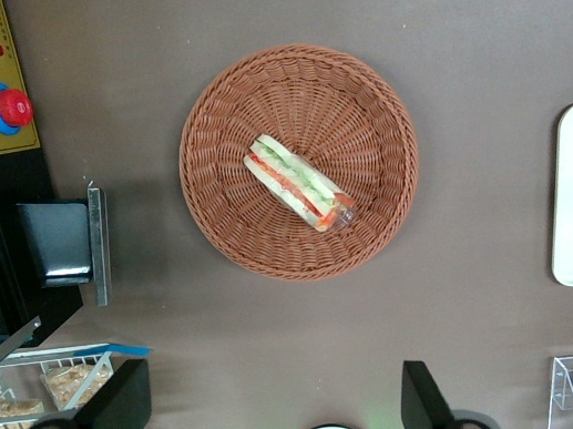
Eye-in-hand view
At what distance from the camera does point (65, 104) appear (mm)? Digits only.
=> 580
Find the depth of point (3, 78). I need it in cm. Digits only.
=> 52.1
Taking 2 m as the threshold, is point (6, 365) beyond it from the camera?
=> No
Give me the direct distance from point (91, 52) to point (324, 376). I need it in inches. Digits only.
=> 22.5
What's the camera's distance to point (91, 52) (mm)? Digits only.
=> 559
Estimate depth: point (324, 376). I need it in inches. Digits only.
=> 27.0
